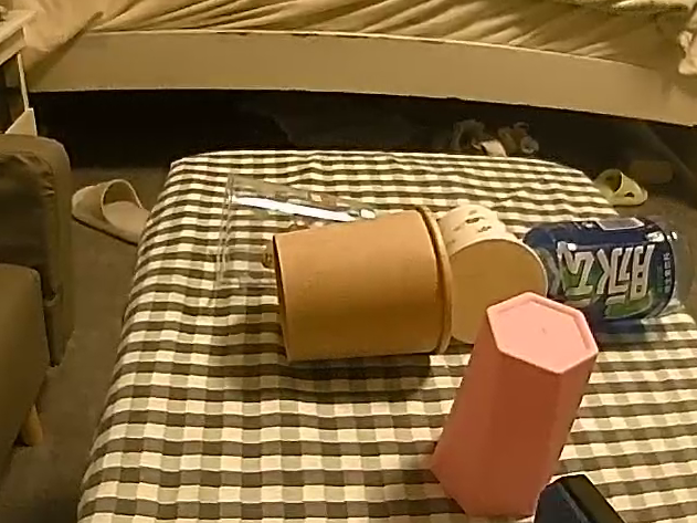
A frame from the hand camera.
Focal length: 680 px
Camera directions only: what left/right, up/down and forward/back move takes the blue-labelled bottle at pixel (620,269) to the pink hexagonal cup at pixel (497,453)? (in centimetres)
left 11.9, down 8.6, back 9.5

What camera-frame translation would place the blue-labelled bottle at pixel (620,269) exactly where the white paper cup at pixel (490,263) is (left/right, up/down, forward/back)? (in centimetres)
left 9.0, up 0.3, forward 0.0

To get to the brown paper cup at pixel (362,289), does the pink hexagonal cup at pixel (497,453) need to travel up or down in the frame?
up

Pretend the robot grabs the pink hexagonal cup at pixel (497,453) and brings it to the brown paper cup at pixel (362,289). Does the gripper carry it left or right in the frame?
left

Do you think the brown paper cup at pixel (362,289) is too wide for the gripper fingers if they open to 20 cm?
no

